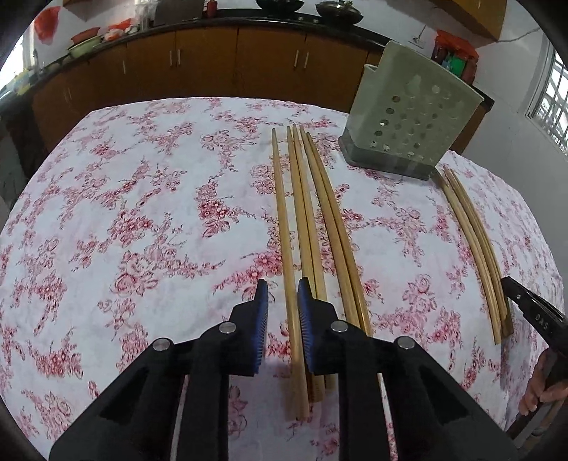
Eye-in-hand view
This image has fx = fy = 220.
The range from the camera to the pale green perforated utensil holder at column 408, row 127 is 18 cm.
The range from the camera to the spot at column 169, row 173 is 18 cm.
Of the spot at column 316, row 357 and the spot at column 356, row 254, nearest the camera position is the spot at column 316, row 357.
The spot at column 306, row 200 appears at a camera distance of 18 cm.
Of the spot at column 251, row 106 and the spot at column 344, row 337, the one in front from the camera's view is the spot at column 344, row 337.
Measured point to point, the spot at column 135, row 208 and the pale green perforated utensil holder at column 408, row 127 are 26 cm apart.
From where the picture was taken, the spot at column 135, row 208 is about 15 cm away.
